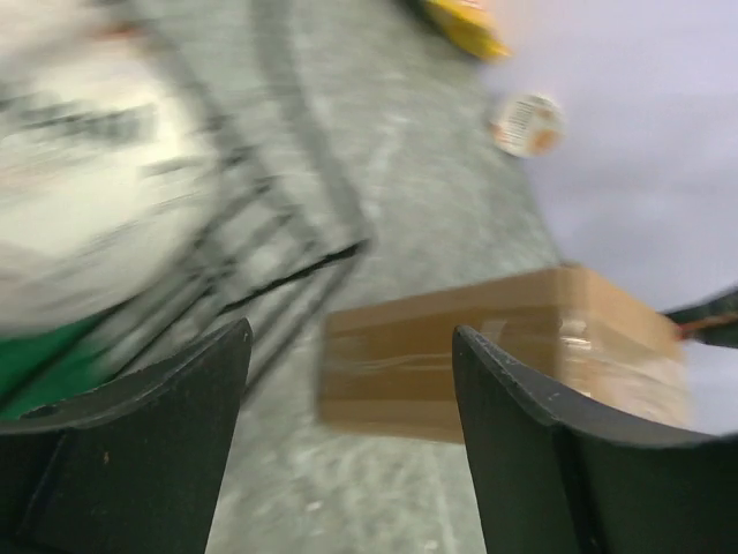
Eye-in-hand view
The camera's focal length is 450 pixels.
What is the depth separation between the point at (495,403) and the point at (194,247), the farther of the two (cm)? I'd say 23.5 cm.
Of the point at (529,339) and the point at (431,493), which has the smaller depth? The point at (529,339), I think.
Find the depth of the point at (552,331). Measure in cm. Depth: 22.9 cm.
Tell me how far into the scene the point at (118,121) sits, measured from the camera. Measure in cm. Estimated at 12.3 cm.
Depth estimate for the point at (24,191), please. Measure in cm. Somewhere near 10.6 cm.
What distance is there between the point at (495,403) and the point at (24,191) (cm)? 12.0 cm
